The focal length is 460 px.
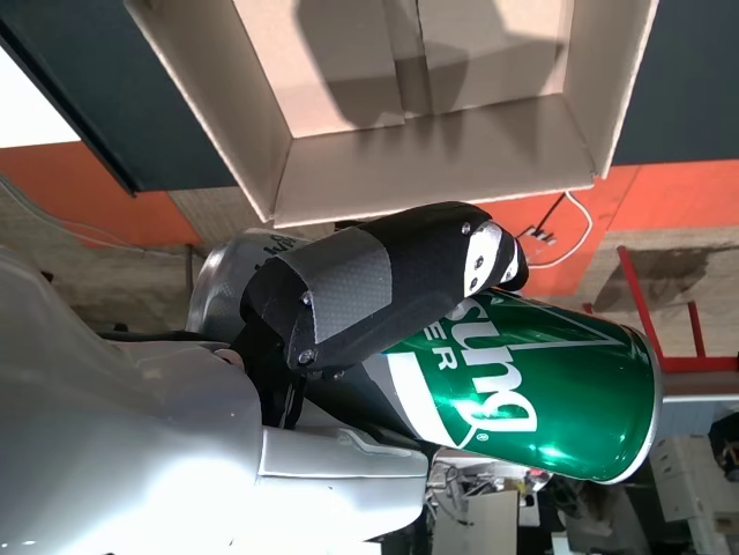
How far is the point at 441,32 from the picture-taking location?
29.2cm

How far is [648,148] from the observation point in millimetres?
372

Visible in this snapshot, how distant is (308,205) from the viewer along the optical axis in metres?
0.317

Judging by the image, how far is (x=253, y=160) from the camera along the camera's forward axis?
0.946ft

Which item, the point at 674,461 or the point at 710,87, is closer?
the point at 710,87

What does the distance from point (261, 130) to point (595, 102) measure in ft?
0.687

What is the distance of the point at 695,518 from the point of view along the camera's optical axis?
317.4 cm

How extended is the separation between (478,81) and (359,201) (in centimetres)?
12.2

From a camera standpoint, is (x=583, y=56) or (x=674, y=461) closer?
(x=583, y=56)

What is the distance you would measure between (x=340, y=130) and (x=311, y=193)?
68 mm

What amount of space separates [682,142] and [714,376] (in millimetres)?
1434

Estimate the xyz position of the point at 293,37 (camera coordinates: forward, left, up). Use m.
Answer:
(0.297, 0.052, 0.160)

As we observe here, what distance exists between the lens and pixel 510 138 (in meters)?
0.314

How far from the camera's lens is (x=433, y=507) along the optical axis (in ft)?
6.052

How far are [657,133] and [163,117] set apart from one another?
0.392 metres

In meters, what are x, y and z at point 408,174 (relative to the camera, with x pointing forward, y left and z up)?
(0.317, -0.024, 0.074)

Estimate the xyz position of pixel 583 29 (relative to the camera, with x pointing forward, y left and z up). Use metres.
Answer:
(0.268, -0.125, 0.149)

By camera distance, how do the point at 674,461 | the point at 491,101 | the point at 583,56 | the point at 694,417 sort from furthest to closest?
the point at 674,461
the point at 694,417
the point at 491,101
the point at 583,56

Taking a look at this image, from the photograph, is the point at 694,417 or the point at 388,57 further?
the point at 694,417

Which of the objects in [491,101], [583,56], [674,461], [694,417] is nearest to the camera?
[583,56]

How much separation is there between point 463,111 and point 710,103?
0.183 m

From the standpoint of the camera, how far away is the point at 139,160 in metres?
0.394

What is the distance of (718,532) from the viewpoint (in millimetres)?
3076
